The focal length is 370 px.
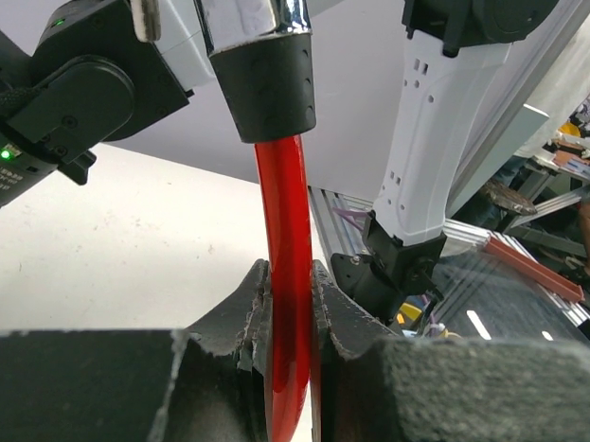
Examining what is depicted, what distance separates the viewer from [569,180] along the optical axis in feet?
8.66

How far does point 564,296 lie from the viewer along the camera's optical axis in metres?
0.74

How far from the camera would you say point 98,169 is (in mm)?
512

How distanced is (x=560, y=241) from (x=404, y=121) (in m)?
3.02

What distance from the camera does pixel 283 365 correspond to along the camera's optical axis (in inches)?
4.27

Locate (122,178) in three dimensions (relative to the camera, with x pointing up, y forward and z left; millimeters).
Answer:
(60, 518, 242)

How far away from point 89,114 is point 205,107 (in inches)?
17.80

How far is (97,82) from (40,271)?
260 mm

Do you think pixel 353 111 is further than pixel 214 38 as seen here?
Yes

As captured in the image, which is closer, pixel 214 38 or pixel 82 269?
pixel 214 38

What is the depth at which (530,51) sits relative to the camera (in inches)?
24.71

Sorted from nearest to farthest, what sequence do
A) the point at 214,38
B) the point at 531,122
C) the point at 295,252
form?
the point at 214,38, the point at 295,252, the point at 531,122

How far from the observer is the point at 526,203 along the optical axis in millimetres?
1845

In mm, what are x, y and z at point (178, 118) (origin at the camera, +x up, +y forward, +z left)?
(170, 615, 194)

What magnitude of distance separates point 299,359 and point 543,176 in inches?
103.88

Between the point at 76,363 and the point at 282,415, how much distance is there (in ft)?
0.31

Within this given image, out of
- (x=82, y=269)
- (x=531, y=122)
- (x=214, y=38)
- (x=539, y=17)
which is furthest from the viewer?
(x=531, y=122)

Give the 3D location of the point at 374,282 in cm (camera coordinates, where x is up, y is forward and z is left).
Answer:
(-7.4, 44.5, -9.5)

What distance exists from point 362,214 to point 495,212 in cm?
165.7

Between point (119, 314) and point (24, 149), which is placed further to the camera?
point (119, 314)

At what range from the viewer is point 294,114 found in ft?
0.27

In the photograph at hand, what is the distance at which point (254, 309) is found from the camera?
92mm

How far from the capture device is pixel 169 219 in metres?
0.48
